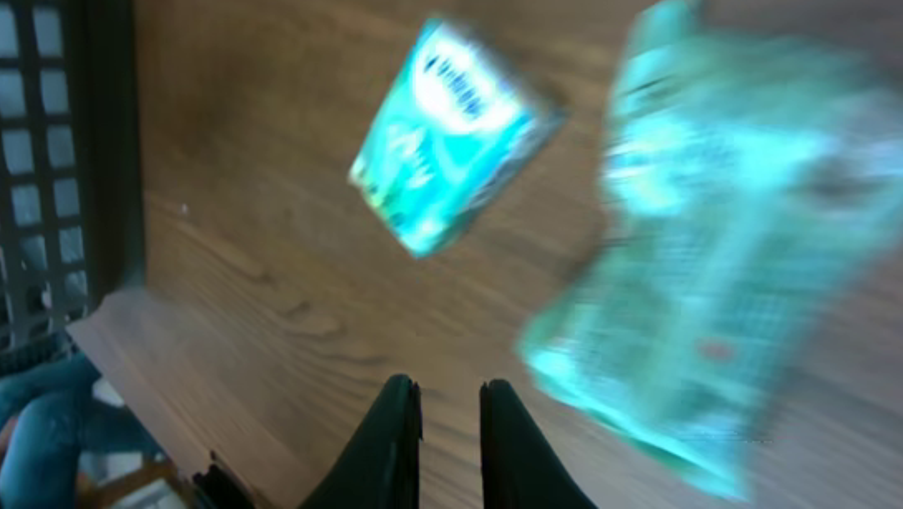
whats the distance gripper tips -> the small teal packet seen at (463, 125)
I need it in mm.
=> 102 millimeters
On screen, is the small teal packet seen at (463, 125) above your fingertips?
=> yes
